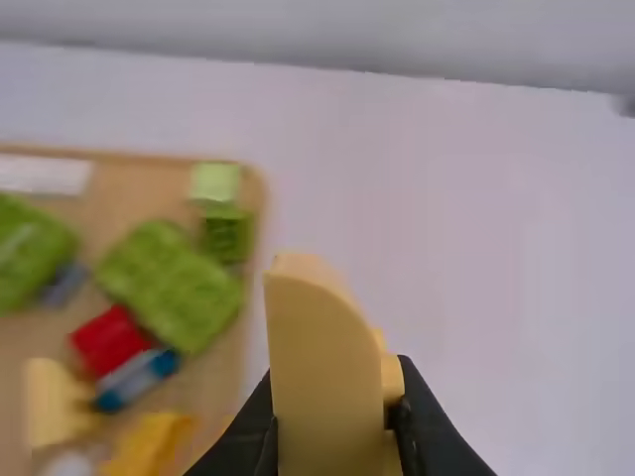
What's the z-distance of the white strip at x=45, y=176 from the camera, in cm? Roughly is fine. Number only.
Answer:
30
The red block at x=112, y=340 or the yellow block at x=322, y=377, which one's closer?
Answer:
yellow block
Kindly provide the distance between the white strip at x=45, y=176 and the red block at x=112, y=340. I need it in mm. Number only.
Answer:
159
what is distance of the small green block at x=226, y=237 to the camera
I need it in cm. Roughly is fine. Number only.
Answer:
27
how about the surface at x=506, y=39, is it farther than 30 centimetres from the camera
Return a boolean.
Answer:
true
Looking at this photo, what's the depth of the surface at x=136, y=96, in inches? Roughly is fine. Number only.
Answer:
14
